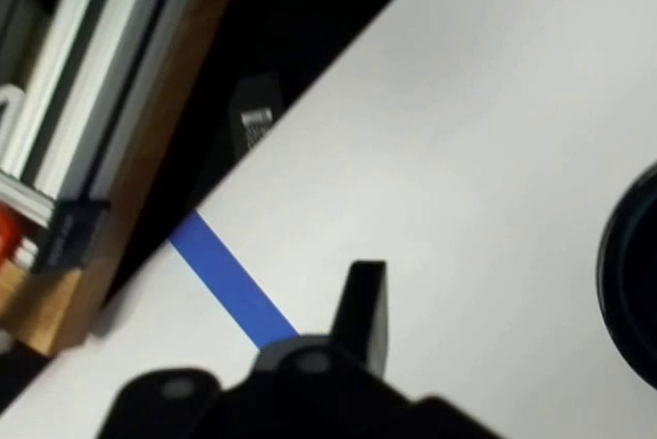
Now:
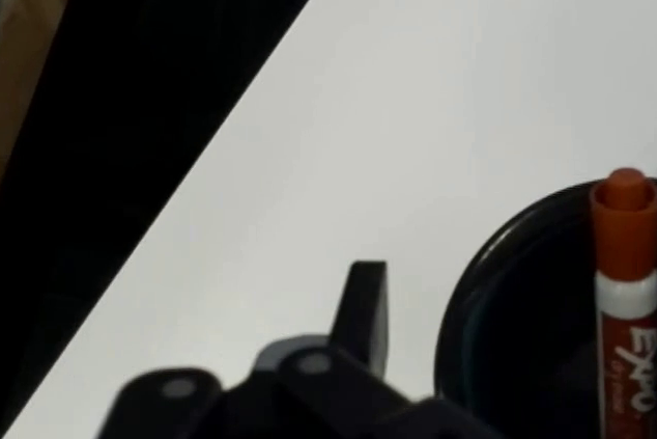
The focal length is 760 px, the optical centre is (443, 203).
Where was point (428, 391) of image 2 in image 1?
[560, 221]
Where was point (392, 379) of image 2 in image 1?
[535, 205]
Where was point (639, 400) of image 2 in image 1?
out of view
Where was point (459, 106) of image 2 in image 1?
out of view
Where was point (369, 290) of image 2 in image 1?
on the gripper
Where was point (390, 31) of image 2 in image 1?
out of view
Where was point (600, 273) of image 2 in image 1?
out of view
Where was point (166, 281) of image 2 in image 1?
[371, 82]
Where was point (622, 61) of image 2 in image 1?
out of view
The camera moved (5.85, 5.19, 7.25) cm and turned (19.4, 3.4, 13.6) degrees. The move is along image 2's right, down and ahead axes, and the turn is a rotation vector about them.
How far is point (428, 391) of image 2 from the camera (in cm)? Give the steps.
Match in image 1: (560, 221)
Lens distortion: small
Without the rotation = (560, 221) rotated by (-19.4, -3.4, -13.6) degrees = (553, 462)
Parallax in x = 553 - 428 = 125 px
Pixels from centre = 553 - 443 = 110 px
Depth = (focal length * move right - pixels from centre * move ahead) / parallax = (760 * 5.85 - 110 * 7.25) / 125 = (4446 - 797.5) / 125 = 3648.5 / 125 = 29.2 cm
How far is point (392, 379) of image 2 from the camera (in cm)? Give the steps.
Match in image 1: (535, 205)
Lens distortion: small
Without the rotation = (535, 205) rotated by (-19.4, -3.4, -13.6) degrees = (523, 451)
Parallax in x = 523 - 392 = 131 px
Pixels from centre = 523 - 443 = 80 px
Depth = (focal length * move right - pixels from centre * move ahead) / parallax = (760 * 5.85 - 80 * 7.25) / 131 = (4446 - 580) / 131 = 3866 / 131 = 29.5 cm
